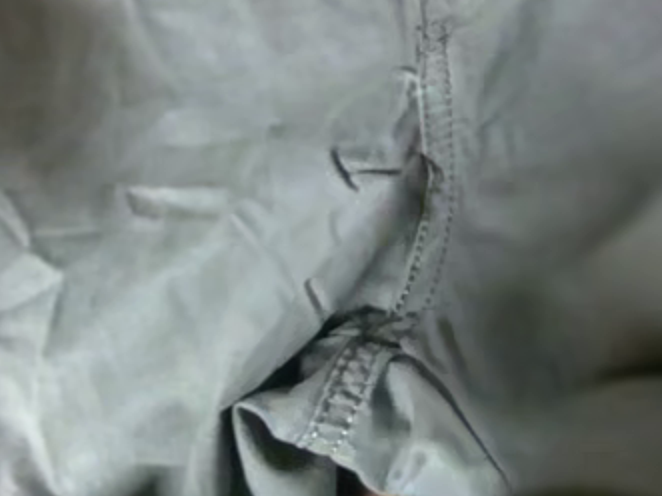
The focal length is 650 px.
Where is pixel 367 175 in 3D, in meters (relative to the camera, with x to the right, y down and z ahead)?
(0.011, -0.022, 0.203)

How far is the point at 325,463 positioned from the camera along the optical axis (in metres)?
0.184

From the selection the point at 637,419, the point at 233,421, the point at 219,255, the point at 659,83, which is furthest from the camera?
the point at 219,255

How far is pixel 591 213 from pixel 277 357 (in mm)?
99

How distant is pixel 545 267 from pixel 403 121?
0.065m

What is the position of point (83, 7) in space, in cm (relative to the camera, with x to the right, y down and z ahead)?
(-11.0, -10.7, 29.6)

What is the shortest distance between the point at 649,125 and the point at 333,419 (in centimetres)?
11.6

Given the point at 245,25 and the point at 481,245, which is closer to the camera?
the point at 481,245

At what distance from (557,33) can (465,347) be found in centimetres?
9.5

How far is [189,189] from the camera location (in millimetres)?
242

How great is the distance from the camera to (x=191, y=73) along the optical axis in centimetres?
25.7

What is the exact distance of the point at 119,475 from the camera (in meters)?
0.227

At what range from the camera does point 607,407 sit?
15.6cm

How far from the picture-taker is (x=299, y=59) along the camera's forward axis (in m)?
0.235

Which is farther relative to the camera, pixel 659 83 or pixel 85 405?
pixel 85 405

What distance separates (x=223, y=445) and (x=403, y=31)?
5.76 inches

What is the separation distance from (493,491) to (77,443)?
0.157 m

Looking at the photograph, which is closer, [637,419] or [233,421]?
[637,419]

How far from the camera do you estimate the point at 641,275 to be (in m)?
0.160

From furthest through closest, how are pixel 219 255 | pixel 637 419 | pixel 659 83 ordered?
pixel 219 255
pixel 659 83
pixel 637 419

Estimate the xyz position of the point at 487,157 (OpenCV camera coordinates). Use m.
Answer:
(0.046, -0.026, 0.190)

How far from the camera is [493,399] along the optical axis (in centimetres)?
16.9

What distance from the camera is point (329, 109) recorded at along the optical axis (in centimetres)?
22.2
